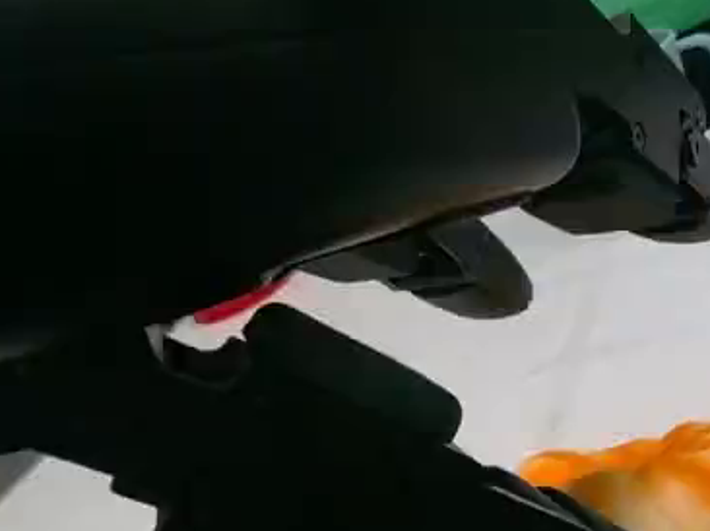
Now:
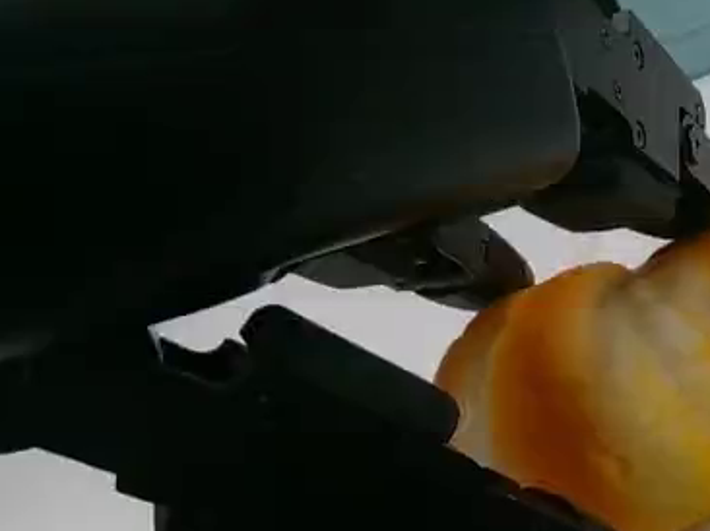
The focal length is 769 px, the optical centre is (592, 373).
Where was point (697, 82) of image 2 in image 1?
hidden
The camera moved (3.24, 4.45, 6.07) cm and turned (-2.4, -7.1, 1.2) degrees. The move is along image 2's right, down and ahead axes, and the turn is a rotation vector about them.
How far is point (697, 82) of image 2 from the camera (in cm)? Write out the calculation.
Match in image 1: hidden, so can't triangulate
Estimated depth ≈ 40.5 cm
